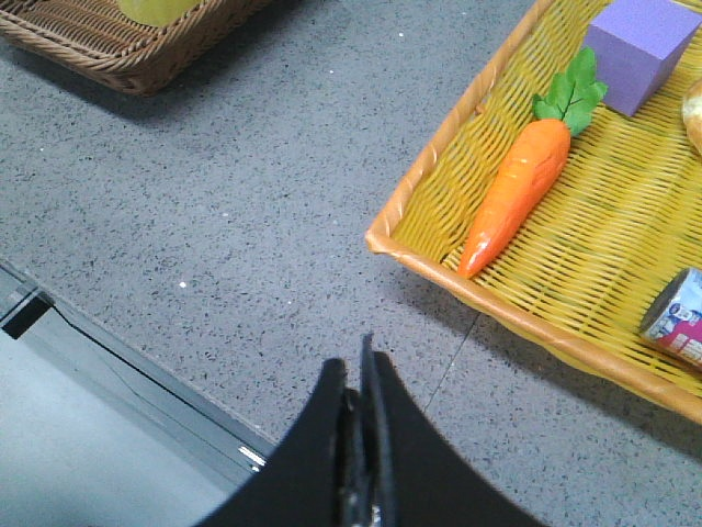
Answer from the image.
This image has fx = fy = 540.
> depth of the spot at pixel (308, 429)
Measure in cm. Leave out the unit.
8.4
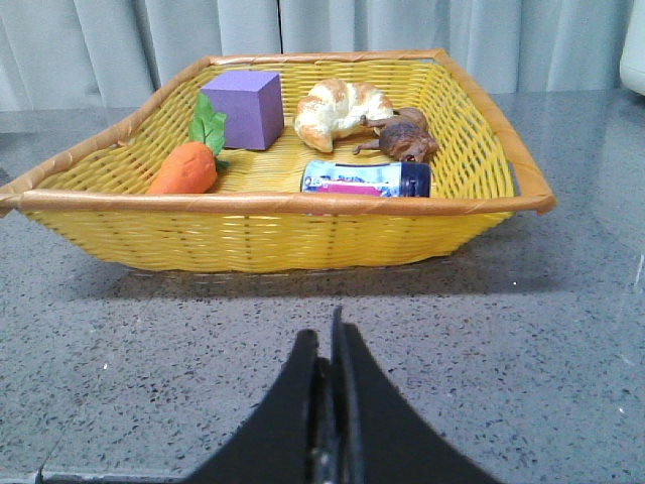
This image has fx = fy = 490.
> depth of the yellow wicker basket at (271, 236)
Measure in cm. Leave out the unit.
26.3
